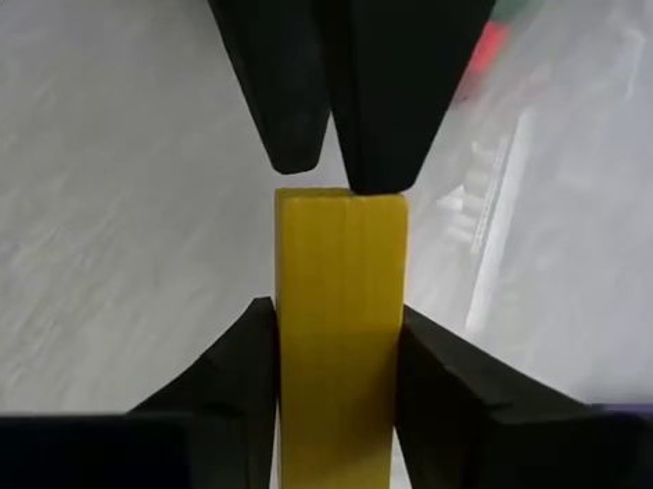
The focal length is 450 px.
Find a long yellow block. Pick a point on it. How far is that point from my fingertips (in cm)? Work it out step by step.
Where the fingertips would meet: pixel (325, 326), depth ≈ 10.9 cm
Long yellow block: pixel (341, 229), depth ≈ 8.2 cm
Ahead = object depth - fingertip depth = 8.2 - 10.9 = -2.7 cm
Right of the fingertips ≈ 0.0 cm
Down from the fingertips ≈ -2.2 cm
Total distance = √(ahead² + right² + down²) = √((-2.7)² + 0.0² + (-2.2)²) = 3.5 cm
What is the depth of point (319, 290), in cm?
8.4
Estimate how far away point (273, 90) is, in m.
0.107
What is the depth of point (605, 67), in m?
0.266
